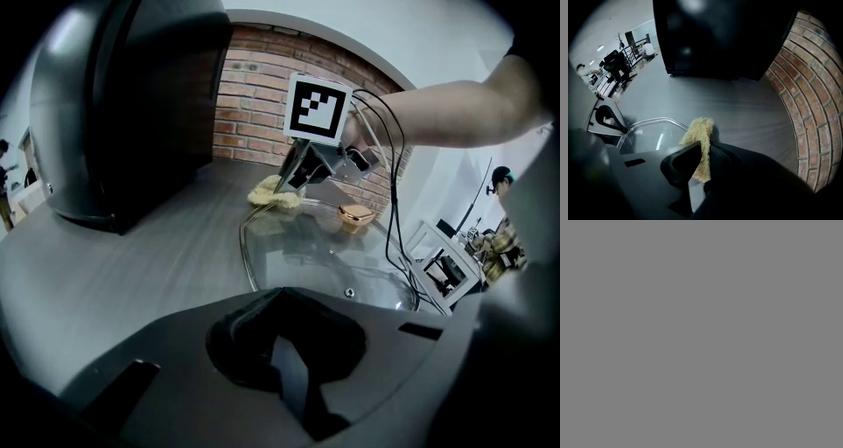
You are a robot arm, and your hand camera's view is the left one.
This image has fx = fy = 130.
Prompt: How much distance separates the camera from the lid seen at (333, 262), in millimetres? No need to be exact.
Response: I'd estimate 175 millimeters.

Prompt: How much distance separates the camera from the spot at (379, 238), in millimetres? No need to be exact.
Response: I'd estimate 259 millimeters.

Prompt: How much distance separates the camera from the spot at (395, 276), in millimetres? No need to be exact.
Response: I'd estimate 169 millimeters.

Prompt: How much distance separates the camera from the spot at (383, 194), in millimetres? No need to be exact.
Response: I'd estimate 783 millimeters.

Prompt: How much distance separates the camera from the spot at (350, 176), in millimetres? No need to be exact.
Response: I'd estimate 185 millimeters.

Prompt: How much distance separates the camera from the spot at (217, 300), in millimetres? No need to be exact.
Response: I'd estimate 103 millimeters.

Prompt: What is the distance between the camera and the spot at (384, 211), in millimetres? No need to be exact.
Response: Roughly 860 millimeters from the viewpoint.

